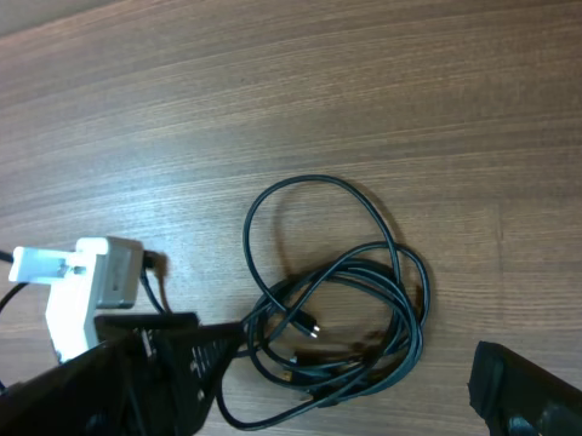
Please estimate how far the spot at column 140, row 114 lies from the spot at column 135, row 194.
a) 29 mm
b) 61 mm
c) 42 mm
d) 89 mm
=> d) 89 mm
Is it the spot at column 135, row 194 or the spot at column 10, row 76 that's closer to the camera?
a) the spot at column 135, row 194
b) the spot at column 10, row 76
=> a) the spot at column 135, row 194
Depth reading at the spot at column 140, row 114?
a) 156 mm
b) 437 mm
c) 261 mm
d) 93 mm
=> b) 437 mm
